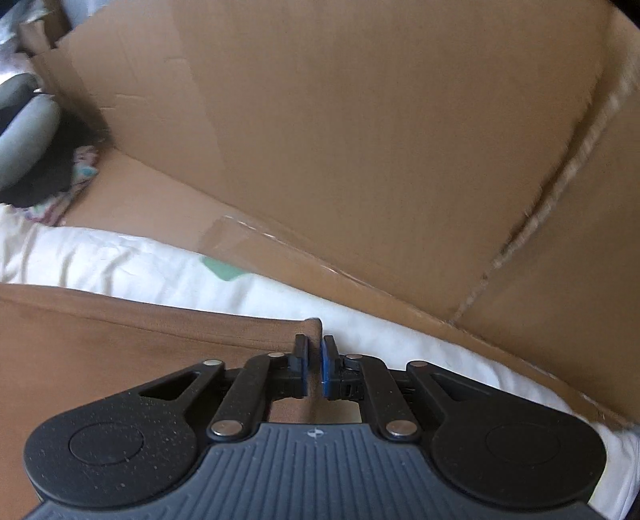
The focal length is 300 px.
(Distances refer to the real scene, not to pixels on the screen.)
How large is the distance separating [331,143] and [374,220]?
0.156 feet

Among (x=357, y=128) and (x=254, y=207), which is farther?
(x=254, y=207)

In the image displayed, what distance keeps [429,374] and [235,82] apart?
0.548 feet

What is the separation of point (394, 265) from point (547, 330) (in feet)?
0.327

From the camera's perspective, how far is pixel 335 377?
94 millimetres

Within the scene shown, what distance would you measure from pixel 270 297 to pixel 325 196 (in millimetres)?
81

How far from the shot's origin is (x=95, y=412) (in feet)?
0.163

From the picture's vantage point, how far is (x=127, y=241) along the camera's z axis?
237 millimetres

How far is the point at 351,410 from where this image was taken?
14.6cm

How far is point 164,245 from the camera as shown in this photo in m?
0.237

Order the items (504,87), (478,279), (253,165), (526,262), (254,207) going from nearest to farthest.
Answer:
(504,87), (526,262), (478,279), (253,165), (254,207)

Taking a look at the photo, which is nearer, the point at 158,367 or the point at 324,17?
the point at 324,17

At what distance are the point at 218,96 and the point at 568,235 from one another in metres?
0.194

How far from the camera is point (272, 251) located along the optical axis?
0.240 m

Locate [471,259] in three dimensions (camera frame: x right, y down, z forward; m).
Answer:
(0.074, -0.006, 0.128)

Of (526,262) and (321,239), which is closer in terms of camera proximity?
(526,262)

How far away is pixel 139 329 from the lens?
16.0cm

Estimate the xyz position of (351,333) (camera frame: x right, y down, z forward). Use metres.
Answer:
(0.022, 0.040, 0.185)

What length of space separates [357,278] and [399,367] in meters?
0.075

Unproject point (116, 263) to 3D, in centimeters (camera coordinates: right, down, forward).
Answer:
(-17.9, -0.7, 22.2)

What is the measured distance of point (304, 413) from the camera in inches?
5.36

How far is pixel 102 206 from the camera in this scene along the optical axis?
0.304 m

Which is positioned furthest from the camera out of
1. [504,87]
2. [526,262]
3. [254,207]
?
[254,207]
